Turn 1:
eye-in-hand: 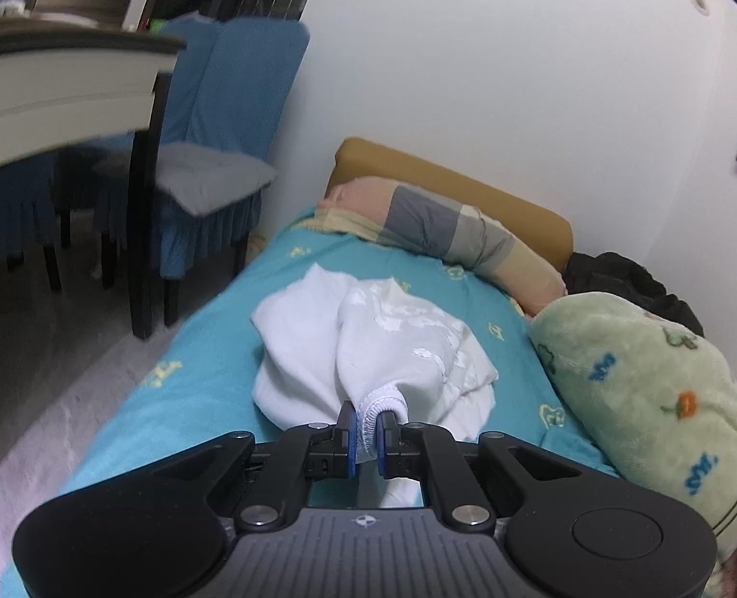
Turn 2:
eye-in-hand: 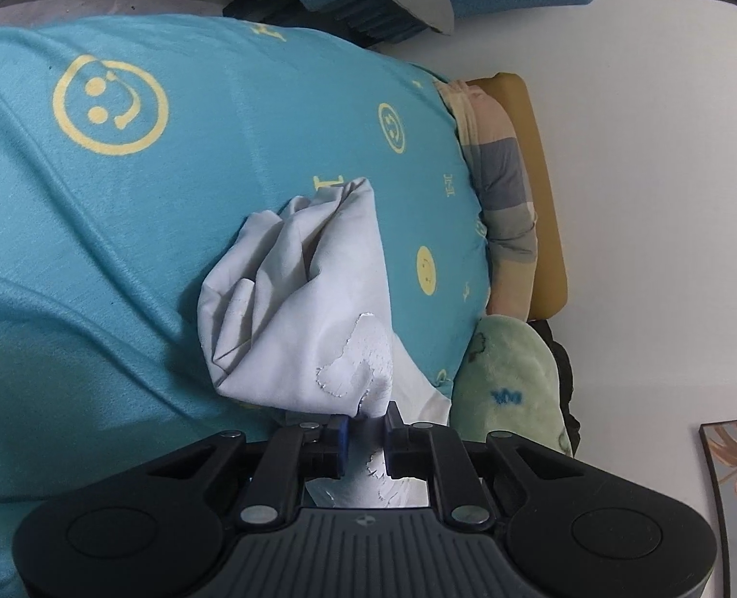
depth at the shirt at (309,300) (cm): 13.9
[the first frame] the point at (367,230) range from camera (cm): 76.9
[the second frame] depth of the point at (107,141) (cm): 14.3
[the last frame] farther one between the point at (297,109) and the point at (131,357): point at (297,109)
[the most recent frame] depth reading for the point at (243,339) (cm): 14.7
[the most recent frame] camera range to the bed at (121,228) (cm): 15.4
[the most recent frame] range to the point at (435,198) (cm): 53.7
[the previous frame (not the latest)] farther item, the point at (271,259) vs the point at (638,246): point at (638,246)
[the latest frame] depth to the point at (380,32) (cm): 85.5
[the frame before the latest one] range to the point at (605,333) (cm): 45.9
